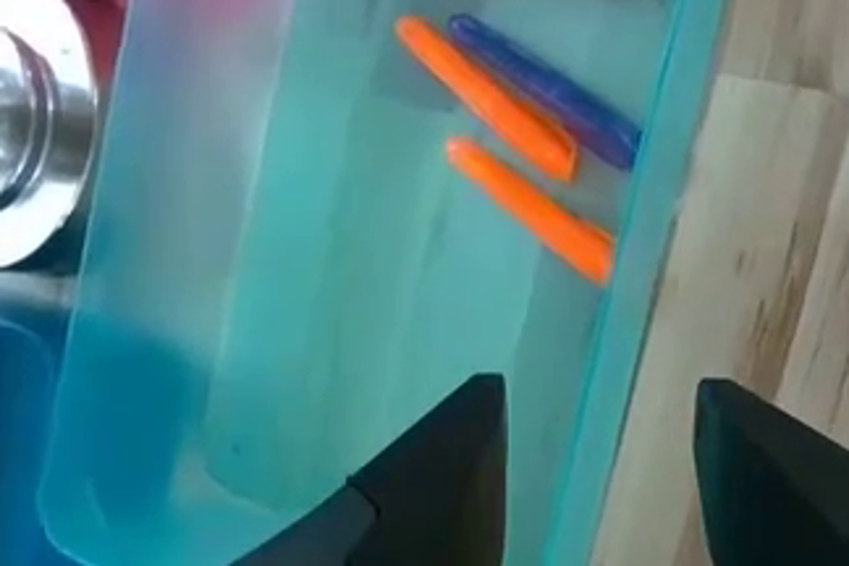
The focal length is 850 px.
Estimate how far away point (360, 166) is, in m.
0.319
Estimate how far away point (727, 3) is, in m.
0.268
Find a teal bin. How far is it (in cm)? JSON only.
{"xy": [313, 281], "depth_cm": 32.7}
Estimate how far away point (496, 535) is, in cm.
9.2
